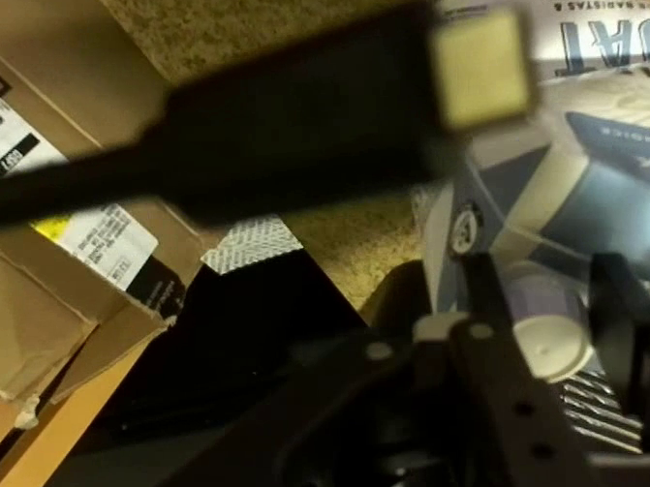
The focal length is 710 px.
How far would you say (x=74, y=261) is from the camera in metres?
0.598

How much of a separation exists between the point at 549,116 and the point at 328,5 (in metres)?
0.243

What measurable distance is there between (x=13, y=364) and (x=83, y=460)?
357mm

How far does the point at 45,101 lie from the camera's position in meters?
0.469

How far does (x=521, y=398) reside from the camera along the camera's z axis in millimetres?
98

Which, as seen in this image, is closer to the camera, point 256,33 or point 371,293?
point 256,33

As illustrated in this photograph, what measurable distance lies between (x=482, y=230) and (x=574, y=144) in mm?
30

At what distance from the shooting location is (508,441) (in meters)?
0.089

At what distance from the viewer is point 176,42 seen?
429mm

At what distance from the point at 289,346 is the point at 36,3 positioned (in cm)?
43.5

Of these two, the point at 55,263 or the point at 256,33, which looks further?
the point at 55,263

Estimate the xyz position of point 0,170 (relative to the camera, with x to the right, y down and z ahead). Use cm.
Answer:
(-18.2, -4.2, 43.1)

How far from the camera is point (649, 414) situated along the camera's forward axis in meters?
0.123

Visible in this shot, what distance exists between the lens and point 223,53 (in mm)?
424

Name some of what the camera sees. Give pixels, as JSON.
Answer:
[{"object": "plug", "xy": [313, 110]}]

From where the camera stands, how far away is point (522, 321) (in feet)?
0.517

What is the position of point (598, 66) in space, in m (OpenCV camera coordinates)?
(0.077, -0.050, 0.193)

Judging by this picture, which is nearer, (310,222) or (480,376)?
(480,376)
